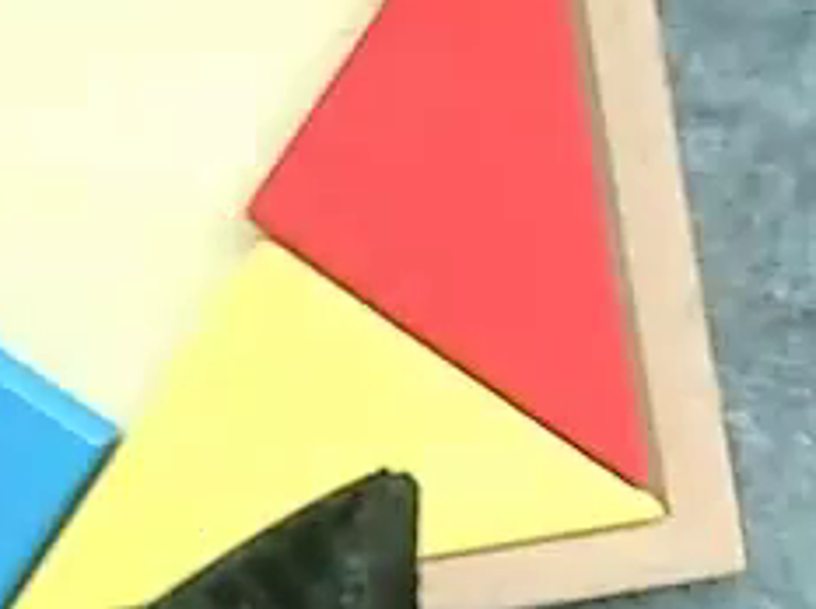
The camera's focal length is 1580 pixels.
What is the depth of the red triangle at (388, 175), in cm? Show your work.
Real span ~ 4.7 cm
Edge pixels: (258, 197), (589, 142)
Span in the image = sqrt((589 - 258)**2 + (197 - 142)**2) = 336 px
Distance = focal length * real span / span in the image = 1580 * 4.7 / 336 = 22.1 cm
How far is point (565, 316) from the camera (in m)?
0.220
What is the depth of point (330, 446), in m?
0.224
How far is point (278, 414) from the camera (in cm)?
22.3
